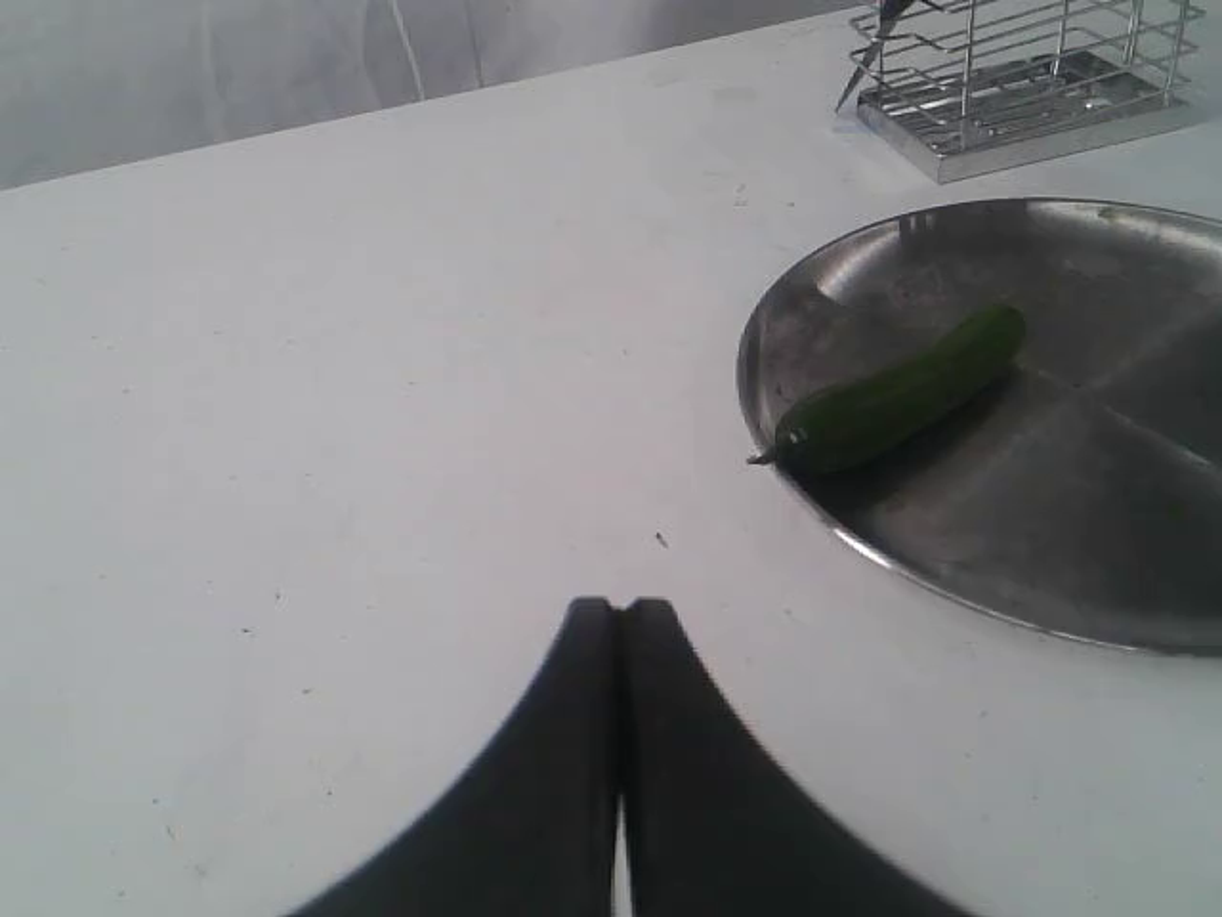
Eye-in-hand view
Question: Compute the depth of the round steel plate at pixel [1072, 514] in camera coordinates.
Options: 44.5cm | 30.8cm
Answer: 30.8cm

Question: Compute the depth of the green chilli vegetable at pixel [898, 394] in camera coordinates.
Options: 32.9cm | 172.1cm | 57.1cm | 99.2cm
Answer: 32.9cm

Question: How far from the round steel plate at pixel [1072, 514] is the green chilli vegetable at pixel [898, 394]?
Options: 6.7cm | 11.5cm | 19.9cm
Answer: 6.7cm

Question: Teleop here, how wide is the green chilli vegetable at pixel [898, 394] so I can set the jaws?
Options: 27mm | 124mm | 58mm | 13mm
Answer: 27mm

